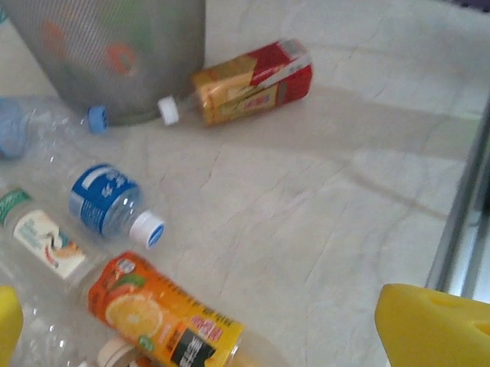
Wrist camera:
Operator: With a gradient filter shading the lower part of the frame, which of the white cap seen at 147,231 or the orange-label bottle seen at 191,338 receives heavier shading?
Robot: the orange-label bottle
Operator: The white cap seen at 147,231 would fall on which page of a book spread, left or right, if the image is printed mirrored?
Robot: right
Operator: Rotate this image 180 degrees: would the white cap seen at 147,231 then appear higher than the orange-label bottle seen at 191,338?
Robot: no
